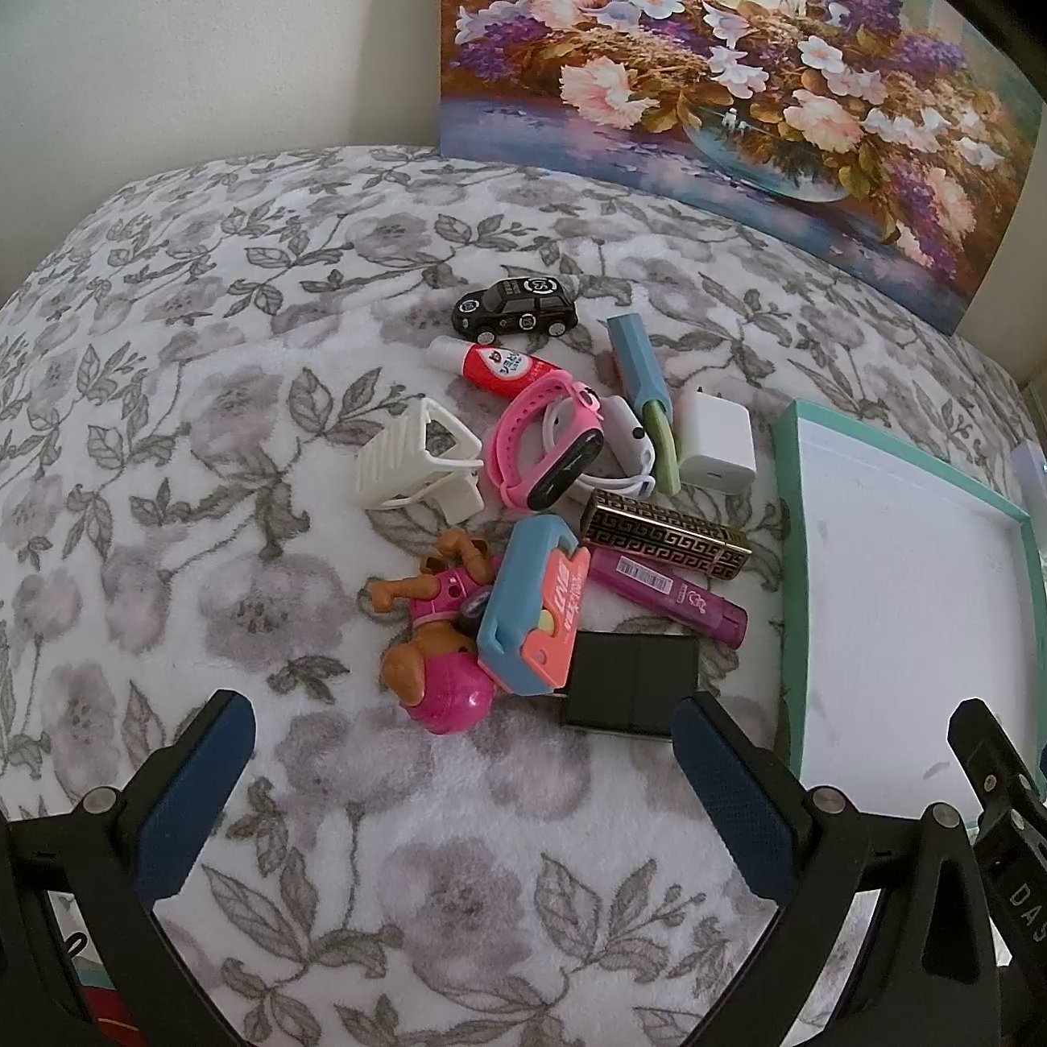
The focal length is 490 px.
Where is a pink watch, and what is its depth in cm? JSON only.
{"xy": [581, 441], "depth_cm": 19.7}
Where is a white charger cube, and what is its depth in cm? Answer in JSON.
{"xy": [714, 430], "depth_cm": 21.6}
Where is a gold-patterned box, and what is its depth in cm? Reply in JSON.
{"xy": [616, 521], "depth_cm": 20.2}
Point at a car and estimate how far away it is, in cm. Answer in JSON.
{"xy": [523, 303], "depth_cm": 25.3}
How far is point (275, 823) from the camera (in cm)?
17.8
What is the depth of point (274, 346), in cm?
26.9
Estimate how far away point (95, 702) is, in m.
0.20
